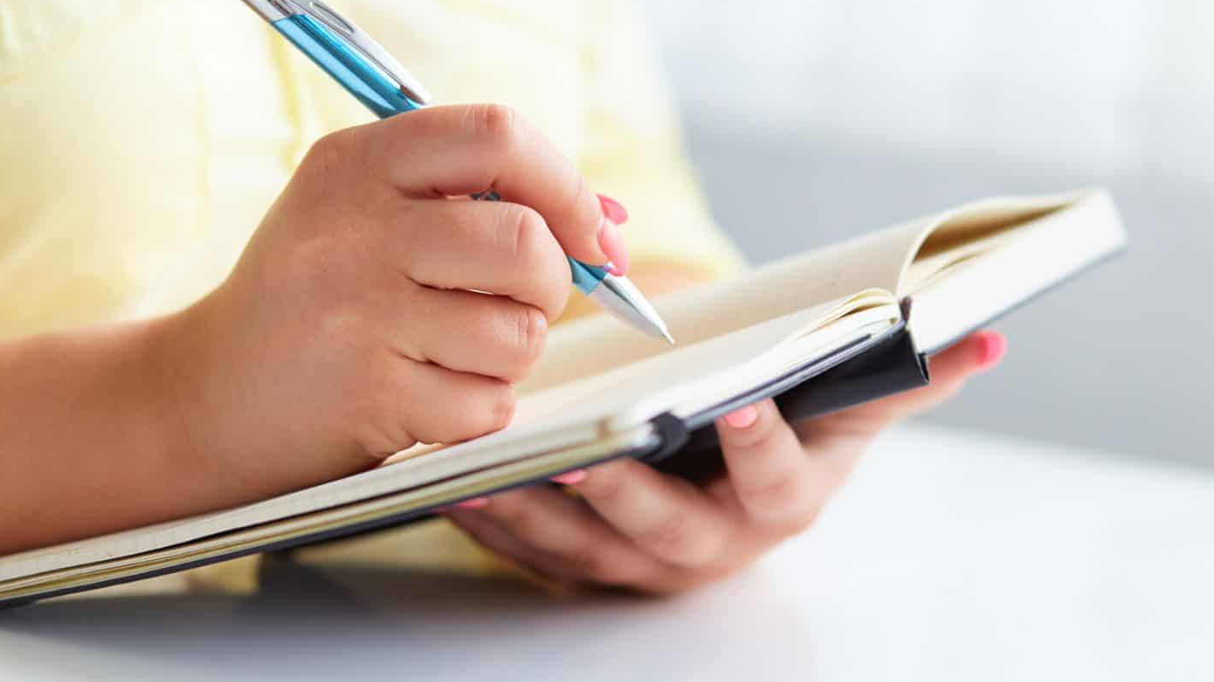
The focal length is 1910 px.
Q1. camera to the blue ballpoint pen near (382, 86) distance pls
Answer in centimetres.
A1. about 42.2 centimetres

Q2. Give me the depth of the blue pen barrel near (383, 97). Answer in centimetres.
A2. about 42.4 centimetres

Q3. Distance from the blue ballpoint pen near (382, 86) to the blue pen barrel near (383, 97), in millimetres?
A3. about 3 millimetres

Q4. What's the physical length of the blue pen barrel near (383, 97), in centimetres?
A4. about 9.0 centimetres

